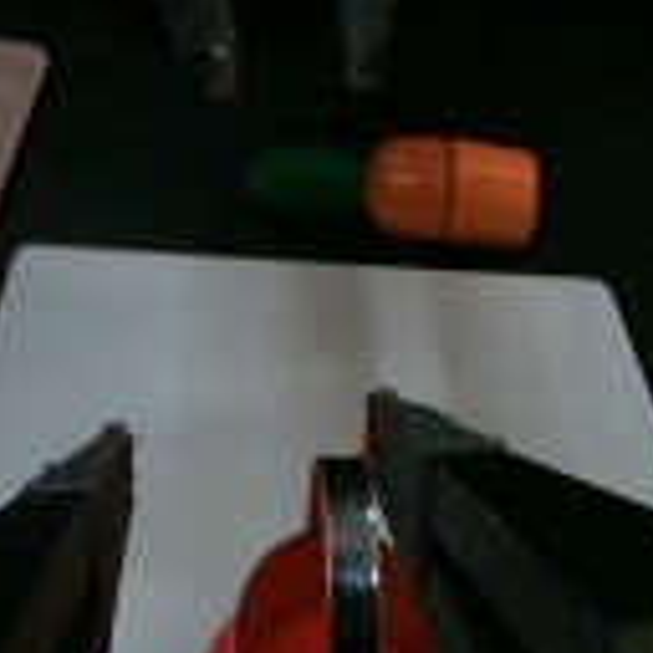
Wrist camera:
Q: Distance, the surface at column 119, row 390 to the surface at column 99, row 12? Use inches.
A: 10.1
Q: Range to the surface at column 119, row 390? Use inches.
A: 11.8
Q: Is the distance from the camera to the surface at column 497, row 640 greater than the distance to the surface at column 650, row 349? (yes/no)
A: no
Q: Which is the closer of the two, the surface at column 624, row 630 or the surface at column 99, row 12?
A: surface at column 624, row 630
